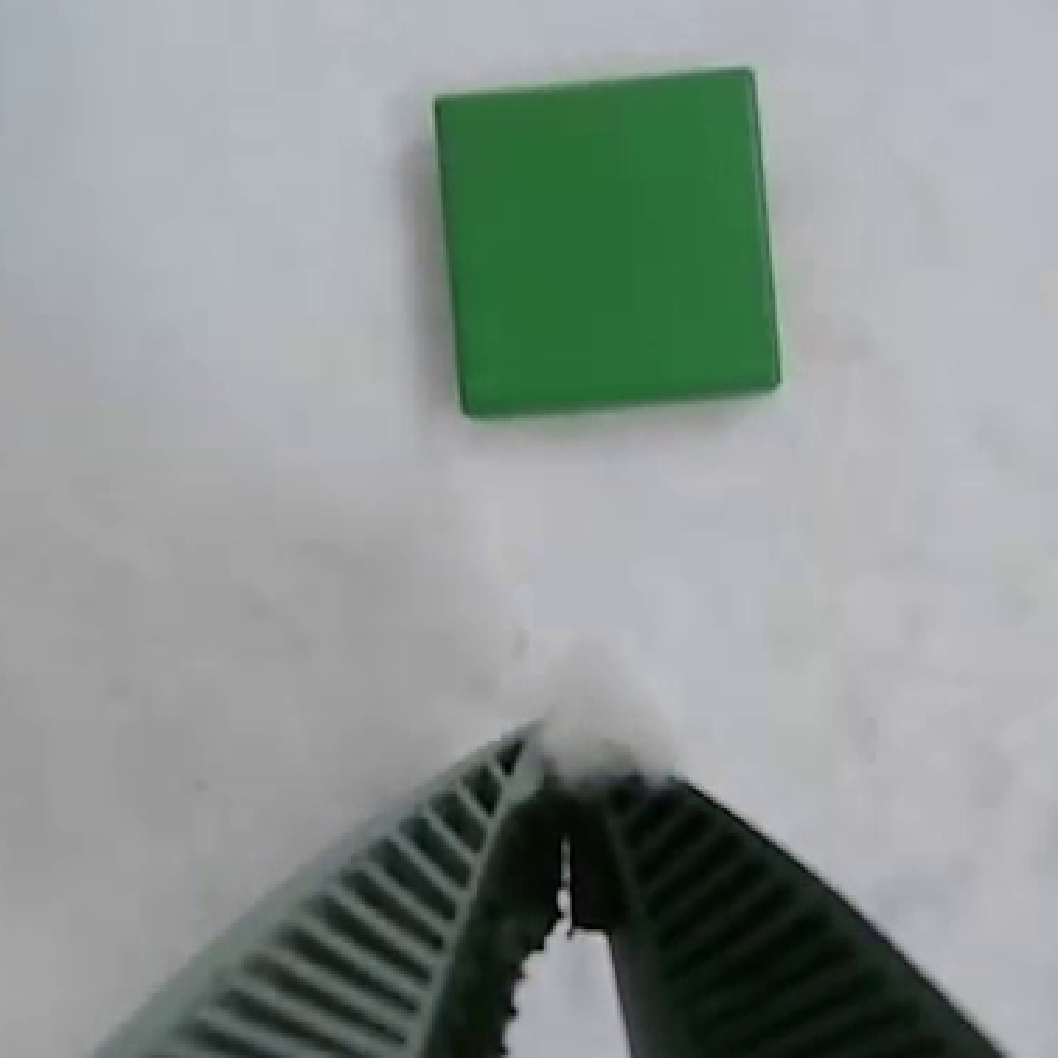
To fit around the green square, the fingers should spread 34 millimeters.
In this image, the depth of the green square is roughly 136 millimeters.
